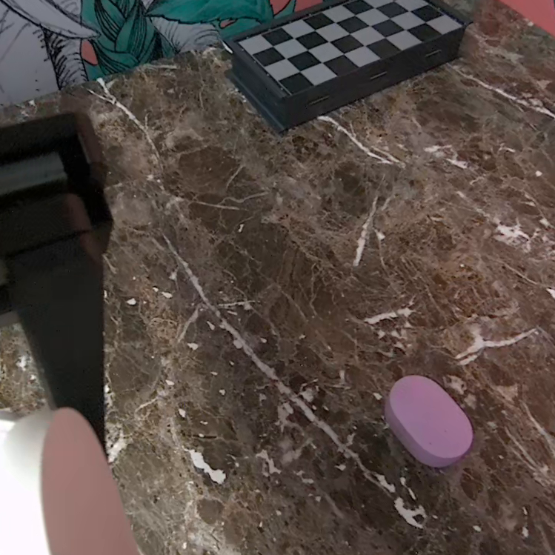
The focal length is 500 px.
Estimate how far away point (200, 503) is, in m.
0.338
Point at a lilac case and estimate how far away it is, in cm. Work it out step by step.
Location: (429, 433)
Edges: (401, 443), (454, 399)
Size in pixels = sqrt((454 - 401)^2 + (443 - 399)^2) = 69 px
Actual size: about 4.6 cm
Depth = focal length * actual size / size in pixels = 500 * 4.6 / 69 = 33.3 cm
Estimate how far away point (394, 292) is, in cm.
41.8
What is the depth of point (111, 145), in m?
0.538
